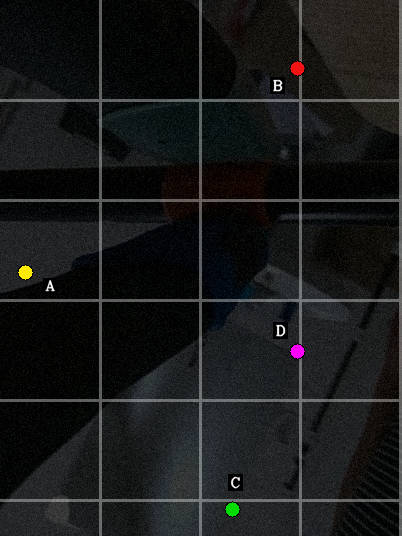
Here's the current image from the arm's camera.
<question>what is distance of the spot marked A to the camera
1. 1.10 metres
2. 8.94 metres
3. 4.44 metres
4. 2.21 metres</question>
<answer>4</answer>
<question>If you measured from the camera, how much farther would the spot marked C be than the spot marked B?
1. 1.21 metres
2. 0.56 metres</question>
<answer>2</answer>
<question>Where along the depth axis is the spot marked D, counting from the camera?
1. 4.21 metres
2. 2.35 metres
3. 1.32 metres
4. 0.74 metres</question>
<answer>2</answer>
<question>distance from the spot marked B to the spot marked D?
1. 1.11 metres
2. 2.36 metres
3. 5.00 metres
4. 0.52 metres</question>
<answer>1</answer>
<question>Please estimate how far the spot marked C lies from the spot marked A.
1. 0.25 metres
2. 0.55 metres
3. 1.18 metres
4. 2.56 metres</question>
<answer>3</answer>
